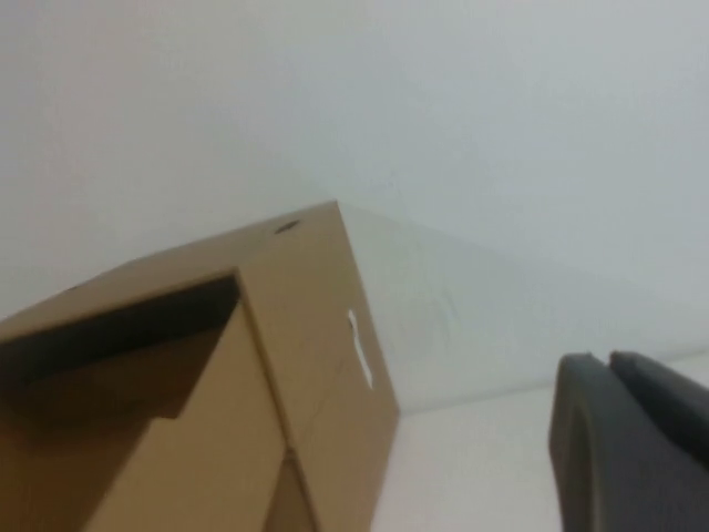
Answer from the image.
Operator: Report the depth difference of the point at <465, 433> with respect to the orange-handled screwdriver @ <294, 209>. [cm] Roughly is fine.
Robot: Not in frame
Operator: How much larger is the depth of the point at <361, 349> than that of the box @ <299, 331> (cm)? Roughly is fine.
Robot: ~18 centimetres
